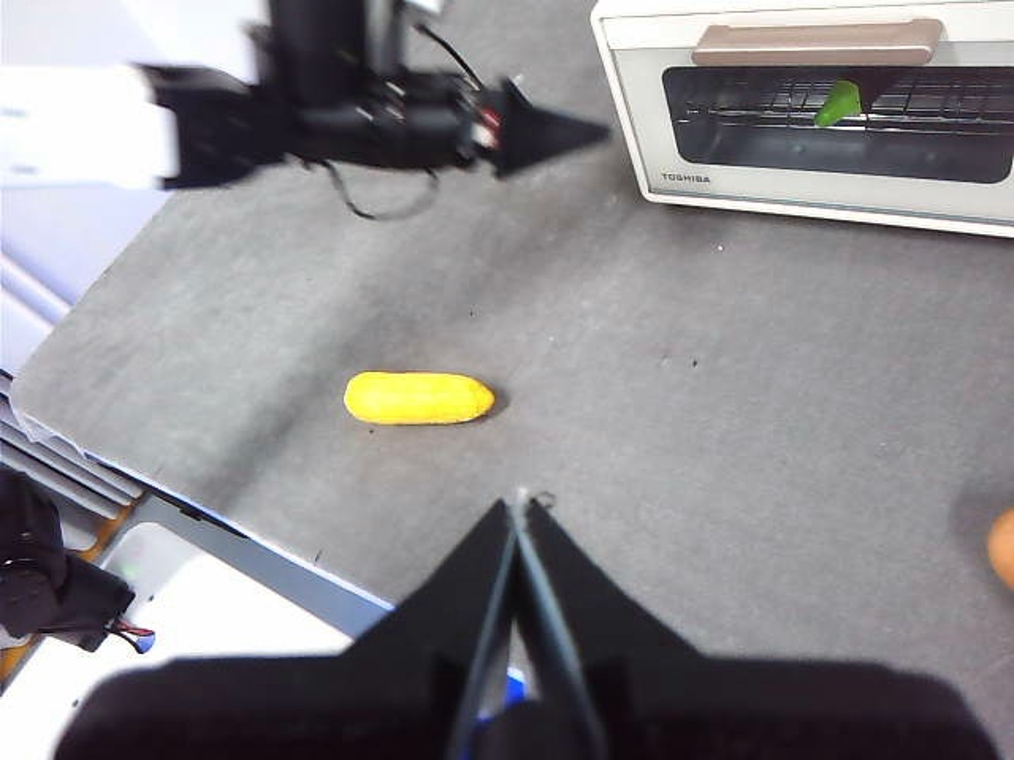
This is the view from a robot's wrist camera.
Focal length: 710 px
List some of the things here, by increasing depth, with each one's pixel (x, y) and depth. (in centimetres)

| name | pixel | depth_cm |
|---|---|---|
| white toaster oven | [899, 113] | 44.8 |
| green plastic object | [843, 98] | 45.9 |
| yellow toy corn | [376, 398] | 57.9 |

